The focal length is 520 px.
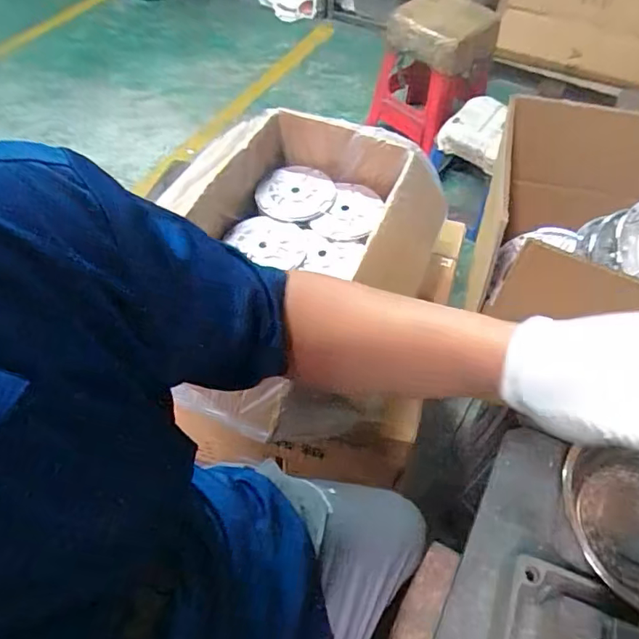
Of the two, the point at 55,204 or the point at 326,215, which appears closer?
the point at 55,204

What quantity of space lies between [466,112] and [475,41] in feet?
0.857

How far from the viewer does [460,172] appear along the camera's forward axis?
1.907 metres

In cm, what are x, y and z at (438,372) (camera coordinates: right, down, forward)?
(7.9, 3.5, 34.4)

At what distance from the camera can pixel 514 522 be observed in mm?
635

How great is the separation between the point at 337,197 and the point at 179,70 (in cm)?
180.7

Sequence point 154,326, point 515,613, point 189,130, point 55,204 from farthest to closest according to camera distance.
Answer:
point 189,130 → point 515,613 → point 154,326 → point 55,204

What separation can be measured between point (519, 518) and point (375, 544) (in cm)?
18.4

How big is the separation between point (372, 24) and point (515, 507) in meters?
2.475

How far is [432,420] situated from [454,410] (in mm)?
75

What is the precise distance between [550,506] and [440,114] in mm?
1709

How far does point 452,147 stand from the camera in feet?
5.325

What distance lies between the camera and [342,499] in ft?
2.157

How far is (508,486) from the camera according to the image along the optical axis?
2.178 feet

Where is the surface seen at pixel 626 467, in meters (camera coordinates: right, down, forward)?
(0.401, 0.192, 0.664)

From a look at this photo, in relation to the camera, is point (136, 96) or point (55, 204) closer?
point (55, 204)

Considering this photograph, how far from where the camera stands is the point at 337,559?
59.4 cm

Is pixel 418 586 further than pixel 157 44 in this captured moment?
No

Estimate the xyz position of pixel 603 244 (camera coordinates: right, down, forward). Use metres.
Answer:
(0.303, -0.080, 0.542)

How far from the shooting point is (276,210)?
2.934ft

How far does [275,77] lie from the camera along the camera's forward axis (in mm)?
2229

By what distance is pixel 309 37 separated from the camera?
7.952 ft

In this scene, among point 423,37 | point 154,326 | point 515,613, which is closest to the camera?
point 154,326
